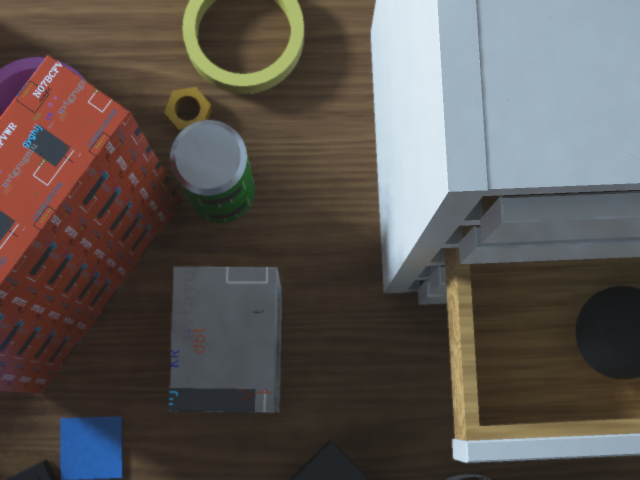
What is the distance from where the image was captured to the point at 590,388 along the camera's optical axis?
77.6 cm

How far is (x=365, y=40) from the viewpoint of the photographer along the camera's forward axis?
100.6cm

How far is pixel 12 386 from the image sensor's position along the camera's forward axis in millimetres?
858

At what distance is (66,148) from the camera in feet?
2.267

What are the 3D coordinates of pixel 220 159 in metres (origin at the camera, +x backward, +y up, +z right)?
(-0.855, 0.055, -0.068)

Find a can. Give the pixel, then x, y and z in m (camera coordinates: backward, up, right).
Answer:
[213,170], at (-0.853, 0.048, -0.073)

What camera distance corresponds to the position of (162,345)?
0.970 meters

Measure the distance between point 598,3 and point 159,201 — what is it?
0.443 m

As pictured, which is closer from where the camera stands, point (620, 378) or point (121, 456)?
point (620, 378)

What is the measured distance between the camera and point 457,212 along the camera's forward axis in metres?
0.588

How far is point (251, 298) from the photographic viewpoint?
32.49 inches

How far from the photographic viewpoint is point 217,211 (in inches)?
36.33

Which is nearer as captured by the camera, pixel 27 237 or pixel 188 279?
pixel 27 237

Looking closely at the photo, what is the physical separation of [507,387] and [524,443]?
73 millimetres

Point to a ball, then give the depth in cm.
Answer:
[611,332], 72.8 cm

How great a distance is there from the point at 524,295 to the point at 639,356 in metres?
0.087

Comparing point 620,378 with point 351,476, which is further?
point 351,476

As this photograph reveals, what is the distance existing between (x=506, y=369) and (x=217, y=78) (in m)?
0.348

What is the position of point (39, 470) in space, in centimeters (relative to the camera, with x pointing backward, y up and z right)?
(-94.2, -17.4, -21.2)
